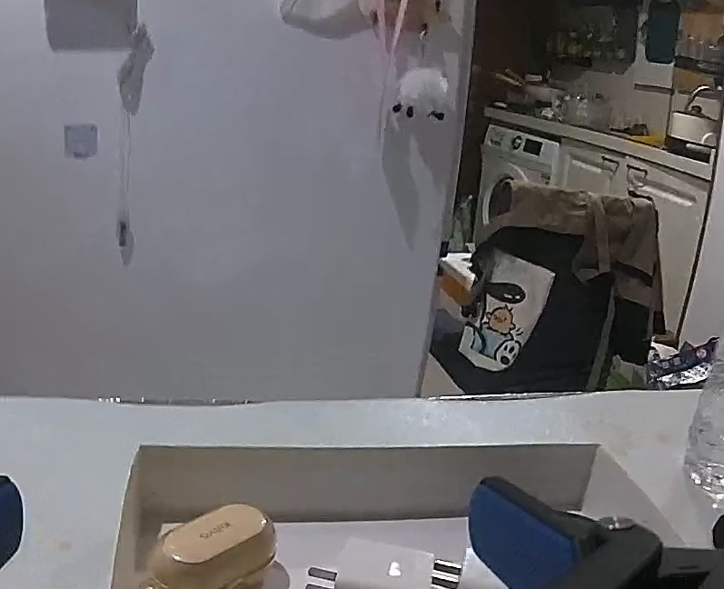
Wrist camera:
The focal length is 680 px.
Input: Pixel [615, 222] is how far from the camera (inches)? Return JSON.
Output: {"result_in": 50.9}
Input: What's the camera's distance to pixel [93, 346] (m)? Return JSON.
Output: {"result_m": 1.114}
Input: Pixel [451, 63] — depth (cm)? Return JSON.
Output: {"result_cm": 112.2}
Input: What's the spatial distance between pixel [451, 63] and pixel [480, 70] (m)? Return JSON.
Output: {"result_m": 2.255}
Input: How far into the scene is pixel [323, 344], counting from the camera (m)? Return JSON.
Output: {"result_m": 1.240}
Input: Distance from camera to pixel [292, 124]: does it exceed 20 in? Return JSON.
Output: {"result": true}
